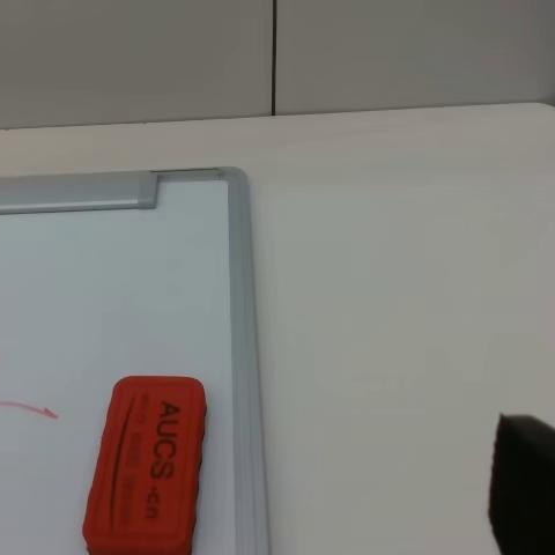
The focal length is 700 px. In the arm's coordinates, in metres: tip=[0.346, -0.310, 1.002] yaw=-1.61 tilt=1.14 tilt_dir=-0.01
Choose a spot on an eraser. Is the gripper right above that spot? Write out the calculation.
Eraser: pixel (147, 464)
Spot straight below the gripper: below the picture
Gap right in the picture ≈ -0.044 m
Gap up in the picture ≈ 0.128 m
Picture right, in the arm's axes = (cos(yaw), sin(yaw)) = (cos(-1.61), sin(-1.61)) = (-0.039, -0.999)
Picture up, in the arm's axes = (-sin(yaw), cos(yaw)) = (0.999, -0.039)
Move = gap right × picture right + gap up × picture up = -0.044 × (-0.039, -0.999) + 0.128 × (0.999, -0.039) = (0.130, 0.039) m
New position = tip + move = (0.346, -0.310) + (0.130, 0.039) = (0.476, -0.271) m
Distance to move = √(0.130² + 0.039²) = 0.136 m
Lined up (within 0.02 m)? 0.136 ≥ 0.02, so no
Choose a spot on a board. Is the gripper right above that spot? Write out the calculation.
Board: pixel (66, 279)
Spot straight below the gripper: below the picture
Gap right in the picture ≈ -0.113 m
Gap up in the picture ≈ 0.295 m
Picture right, in the arm's axes = (cos(yaw), sin(yaw)) = (cos(-1.61), sin(-1.61)) = (-0.039, -0.999)
Picture up, in the arm's axes = (-sin(yaw), cos(yaw)) = (0.999, -0.039)
Move = gap right × picture right + gap up × picture up = -0.113 × (-0.039, -0.999) + 0.295 × (0.999, -0.039) = (0.299, 0.101) m
New position = tip + move = (0.346, -0.310) + (0.299, 0.101) = (0.645, -0.209) m
Distance to move = √(0.299² + 0.101²) = 0.316 m
Lined up (within 0.02 m)? 0.316 ≥ 0.02, so no
